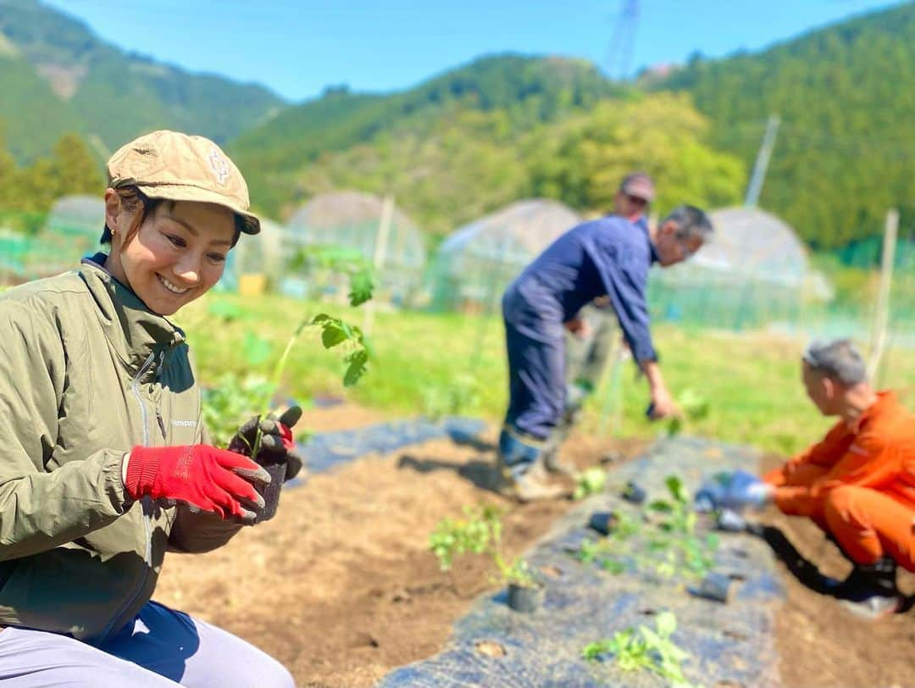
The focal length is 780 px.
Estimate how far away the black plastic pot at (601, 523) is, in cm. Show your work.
Opposite edges: (587, 523), (617, 523)
Physical span ≈ 14.2 cm
Span in the image = 617 - 587 = 30 px
Distance = focal length · physical span / span in the image = 780 · 14.2 / 30 = 369.2 cm
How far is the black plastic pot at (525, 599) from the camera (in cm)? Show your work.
Opposite edges: (506, 597), (544, 597)
Physical span ≈ 12.8 cm
Span in the image = 544 - 506 = 38 px
Distance = focal length · physical span / span in the image = 780 · 12.8 / 38 = 262.7 cm
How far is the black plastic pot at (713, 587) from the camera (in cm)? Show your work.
Opposite edges: (688, 587), (731, 596)
Physical span ≈ 17.4 cm
Span in the image = √((731 - 688)² + (596 - 587)²) = 44 px
Distance = focal length · physical span / span in the image = 780 · 17.4 / 44 = 308.5 cm
